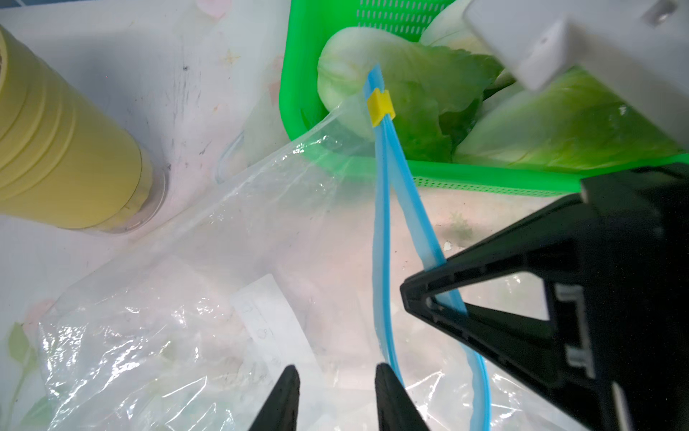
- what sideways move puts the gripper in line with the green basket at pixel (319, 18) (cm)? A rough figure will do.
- Taken left-right from the claw, the green basket at pixel (319, 18) is located 2 cm to the left.
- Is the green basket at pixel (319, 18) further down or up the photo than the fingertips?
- The green basket at pixel (319, 18) is further up in the photo.
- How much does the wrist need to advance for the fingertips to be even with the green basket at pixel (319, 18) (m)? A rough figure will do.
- The green basket at pixel (319, 18) lies ahead of the gripper tips, along the gripper axis, by 0.29 m.
